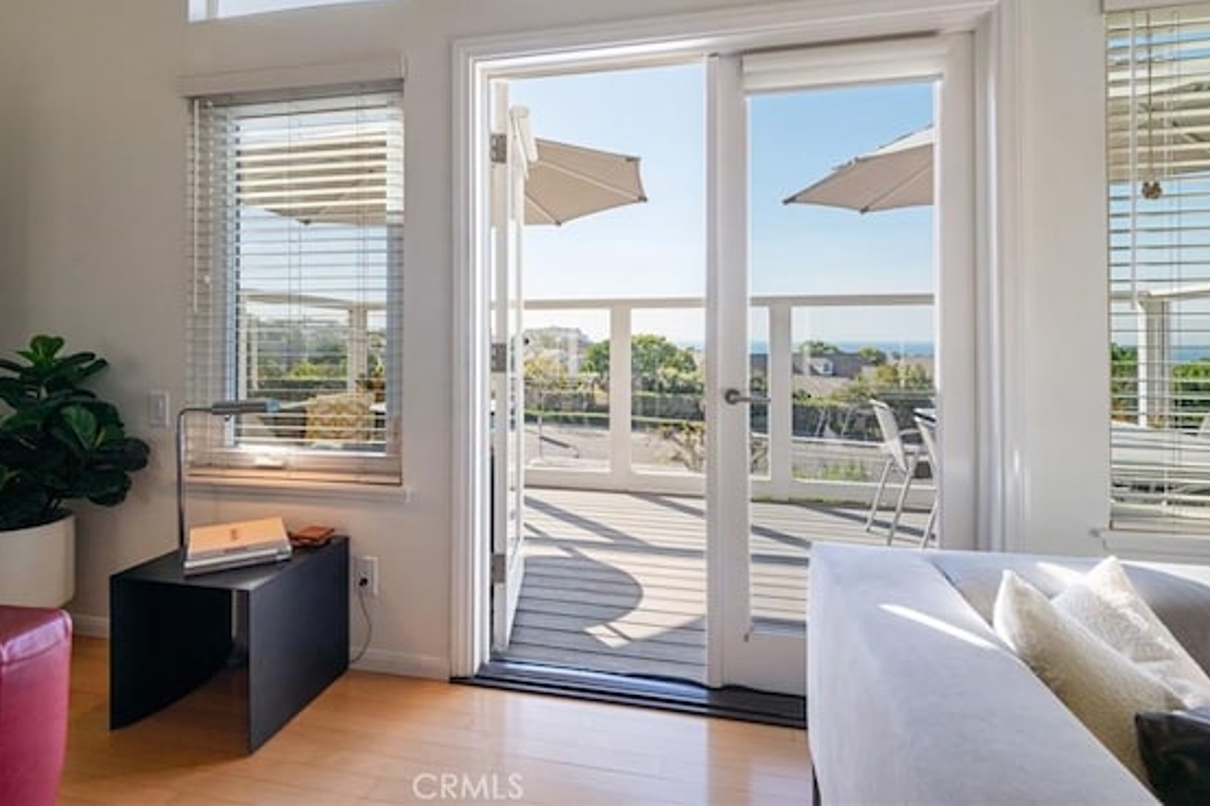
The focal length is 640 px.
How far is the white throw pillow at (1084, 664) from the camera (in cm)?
83.4
